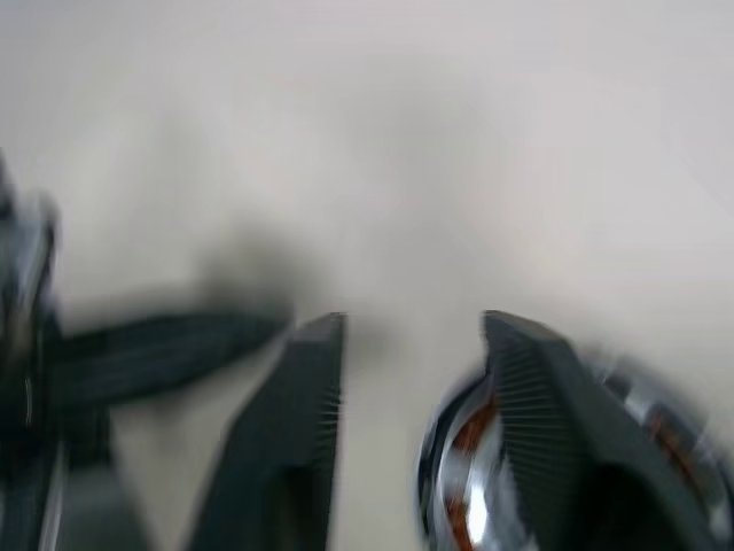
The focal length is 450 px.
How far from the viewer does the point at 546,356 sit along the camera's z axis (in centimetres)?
7.4

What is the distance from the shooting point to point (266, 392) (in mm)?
68

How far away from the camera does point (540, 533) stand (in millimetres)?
69

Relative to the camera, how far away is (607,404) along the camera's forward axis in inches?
2.58

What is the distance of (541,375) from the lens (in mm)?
72

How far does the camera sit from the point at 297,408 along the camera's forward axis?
0.065 m

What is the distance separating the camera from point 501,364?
0.288 feet

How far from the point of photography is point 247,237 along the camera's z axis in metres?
0.233

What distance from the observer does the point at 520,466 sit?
0.254 ft
